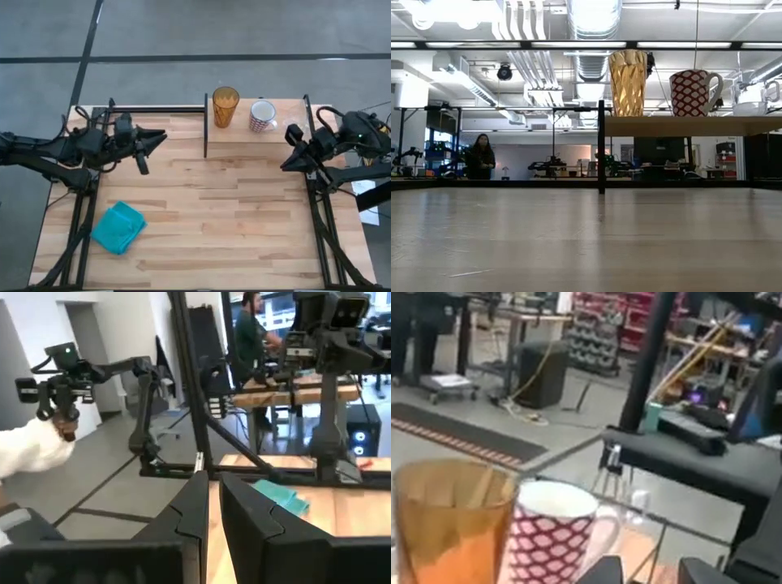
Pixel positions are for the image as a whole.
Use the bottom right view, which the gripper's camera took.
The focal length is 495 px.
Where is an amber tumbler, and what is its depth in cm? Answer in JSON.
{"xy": [448, 566], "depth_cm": 34.0}
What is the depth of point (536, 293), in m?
5.25
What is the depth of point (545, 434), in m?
4.24
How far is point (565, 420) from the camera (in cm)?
473.8
